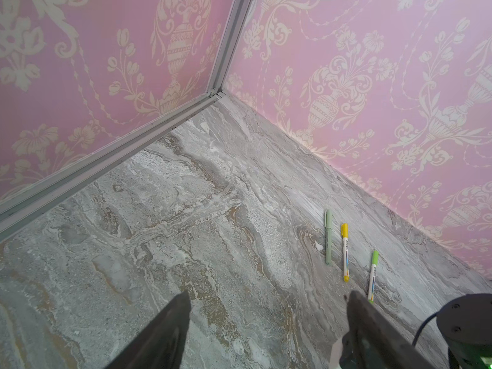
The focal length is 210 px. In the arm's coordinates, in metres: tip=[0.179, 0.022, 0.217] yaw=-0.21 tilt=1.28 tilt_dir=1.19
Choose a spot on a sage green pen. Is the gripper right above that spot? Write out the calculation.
Sage green pen: pixel (328, 212)
Going straight down, the gripper lands at: (171, 363)
Offset right in the image ≈ 0.281 m
Offset up in the image ≈ 0.279 m
Image right, in the arm's axes = (cos(yaw), sin(yaw)) = (cos(-0.21), sin(-0.21)) = (0.978, -0.208)
Image up, in the arm's axes = (-sin(yaw), cos(yaw)) = (0.208, 0.978)
Move = offset right × image right + offset up × image up = 0.281 × (0.978, -0.208) + 0.279 × (0.208, 0.978) = (0.333, 0.214) m
Target = tip + move = (0.179, 0.022) + (0.333, 0.214) = (0.512, 0.236) m
Length of the move = √(0.333² + 0.214²) = 0.396 m
Lined up (within 0.02 m)? 0.396 ≥ 0.02, so no
